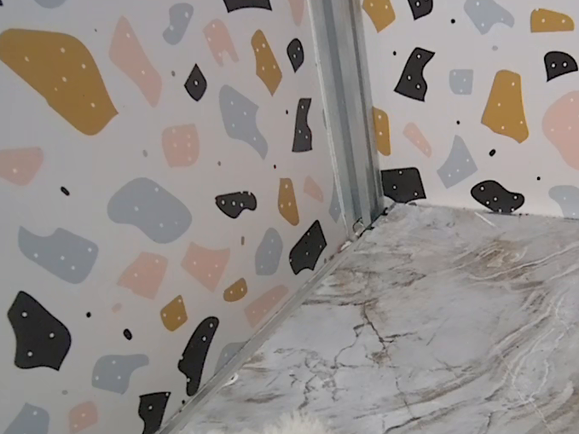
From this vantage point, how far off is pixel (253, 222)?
~477 mm

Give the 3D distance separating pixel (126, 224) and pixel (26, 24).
~104 mm

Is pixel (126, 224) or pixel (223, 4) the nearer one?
pixel (126, 224)

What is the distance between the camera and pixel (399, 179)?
~568 mm

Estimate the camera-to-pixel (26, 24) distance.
~345 mm

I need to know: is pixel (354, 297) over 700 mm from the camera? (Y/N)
N

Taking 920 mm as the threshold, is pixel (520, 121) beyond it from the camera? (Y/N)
N

